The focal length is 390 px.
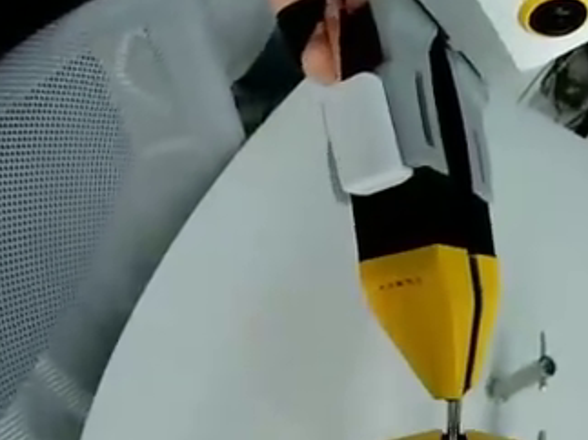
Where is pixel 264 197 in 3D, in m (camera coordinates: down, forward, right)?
(-0.018, 0.309, -0.024)

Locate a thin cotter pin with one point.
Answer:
(450, 420)

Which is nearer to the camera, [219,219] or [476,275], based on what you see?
[476,275]

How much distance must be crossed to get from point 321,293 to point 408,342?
16.3 centimetres

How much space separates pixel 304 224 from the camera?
0.969 feet

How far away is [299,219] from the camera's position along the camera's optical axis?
298mm

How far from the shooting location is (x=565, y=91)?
1844 mm

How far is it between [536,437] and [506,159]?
295 millimetres

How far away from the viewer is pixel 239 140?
35.0 centimetres

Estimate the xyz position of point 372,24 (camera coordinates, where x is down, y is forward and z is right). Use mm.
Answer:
(-58, 102, 18)

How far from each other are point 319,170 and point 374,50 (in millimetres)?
230

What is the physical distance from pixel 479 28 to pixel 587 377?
28.0 cm

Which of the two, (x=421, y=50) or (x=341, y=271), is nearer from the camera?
(x=421, y=50)

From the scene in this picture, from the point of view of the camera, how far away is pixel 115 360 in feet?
0.732

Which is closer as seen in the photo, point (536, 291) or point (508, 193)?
point (536, 291)

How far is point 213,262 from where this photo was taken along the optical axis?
271mm

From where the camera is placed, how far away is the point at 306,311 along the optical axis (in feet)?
0.828

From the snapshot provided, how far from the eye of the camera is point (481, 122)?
0.461 ft
